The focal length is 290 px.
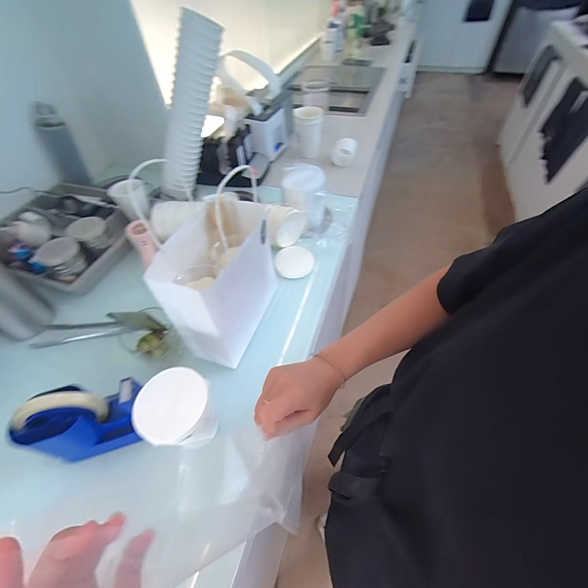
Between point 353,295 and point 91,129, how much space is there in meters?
1.197

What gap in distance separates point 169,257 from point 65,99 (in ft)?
2.412

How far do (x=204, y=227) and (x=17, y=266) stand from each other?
453mm

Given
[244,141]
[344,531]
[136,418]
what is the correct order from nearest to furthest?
1. [136,418]
2. [344,531]
3. [244,141]

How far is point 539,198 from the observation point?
137.4 centimetres

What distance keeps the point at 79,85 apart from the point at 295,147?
588 millimetres

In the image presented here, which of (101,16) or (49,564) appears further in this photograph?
(101,16)

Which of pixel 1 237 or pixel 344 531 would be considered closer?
pixel 344 531

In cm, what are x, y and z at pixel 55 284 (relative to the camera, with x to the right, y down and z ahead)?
(-46.6, -2.0, 57.2)

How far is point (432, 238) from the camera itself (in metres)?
1.728

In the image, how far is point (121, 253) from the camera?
0.636 m

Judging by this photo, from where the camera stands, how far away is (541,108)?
1.584m

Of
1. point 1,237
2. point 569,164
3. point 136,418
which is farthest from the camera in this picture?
point 569,164

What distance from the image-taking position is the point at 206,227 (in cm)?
46.1

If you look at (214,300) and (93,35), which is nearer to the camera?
(214,300)

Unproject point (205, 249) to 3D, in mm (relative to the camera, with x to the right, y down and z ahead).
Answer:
(-140, -71, 461)

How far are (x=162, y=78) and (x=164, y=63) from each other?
3.1 cm

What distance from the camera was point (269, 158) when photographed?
87.4cm

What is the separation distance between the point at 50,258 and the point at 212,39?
1.737 feet

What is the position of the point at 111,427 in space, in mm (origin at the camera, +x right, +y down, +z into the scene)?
(-256, 188, 411)

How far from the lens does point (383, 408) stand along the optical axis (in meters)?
0.402

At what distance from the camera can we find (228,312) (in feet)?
1.341

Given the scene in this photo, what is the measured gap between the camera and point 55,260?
1.824ft
